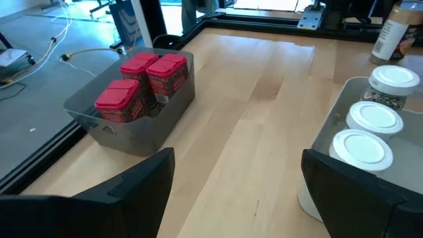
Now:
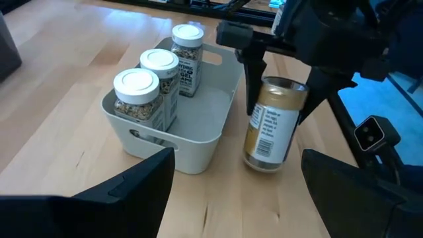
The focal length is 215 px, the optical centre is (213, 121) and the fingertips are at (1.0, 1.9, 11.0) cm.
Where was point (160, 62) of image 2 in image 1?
[380, 122]
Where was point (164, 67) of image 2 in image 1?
[388, 130]
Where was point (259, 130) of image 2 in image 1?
out of view
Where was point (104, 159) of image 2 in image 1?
[280, 213]
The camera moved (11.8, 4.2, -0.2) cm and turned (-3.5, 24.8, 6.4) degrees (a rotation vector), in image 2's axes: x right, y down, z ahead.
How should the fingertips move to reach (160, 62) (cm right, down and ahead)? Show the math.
Same point in image 1: (380, 122)
Lens distortion: small
Without the rotation = (380, 122) rotated by (3.5, -24.8, -6.4) degrees = (262, 99)
Disparity in x = 262 − 160 = 102 px
Pixels from centre = 262 − 213 = 49 px
Depth = (focal length × move right − pixels from centre × move ahead) / disparity = (215 × 11.8 − 49 × (-0.2)) / 102 = (2537 − (-9.8)) / 102 = 2546.8 / 102 = 25.0 cm
Right of the camera = (x − centre x) × depth / focal length = (160 − 213) × 25.0 / 215 = -6.2 cm
Down from the camera = (y − centre y) × depth / focal length = (62 − 121) × 25.0 / 215 = -6.9 cm
From the fingertips = (right, down, depth) − fingertips = (-6.2, -6.9, 25.0) − (1.0, 1.9, 11.0) = (-7.2, -8.8, 14.0) cm
Would the fingertips close on that exact spot? no
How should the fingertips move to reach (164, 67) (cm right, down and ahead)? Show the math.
Same point in image 1: (388, 130)
Lens distortion: small
Without the rotation = (388, 130) rotated by (3.5, -24.8, -6.4) degrees = (268, 105)
Disparity in x = 268 − 164 = 104 px
Pixels from centre = 268 − 213 = 55 px
Depth = (focal length × move right − pixels from centre × move ahead) / disparity = (215 × 11.8 − 55 × (-0.2)) / 104 = (2537 − (-11)) / 104 = 2548 / 104 = 24.5 cm
Right of the camera = (x − centre x) × depth / focal length = (164 − 213) × 24.5 / 215 = -5.6 cm
Down from the camera = (y − centre y) × depth / focal length = (67 − 121) × 24.5 / 215 = -6.2 cm
From the fingertips = (right, down, depth) − fingertips = (-5.6, -6.2, 24.5) − (1.0, 1.9, 11.0) = (-6.6, -8.1, 13.5) cm
Would the fingertips close on that exact spot? no
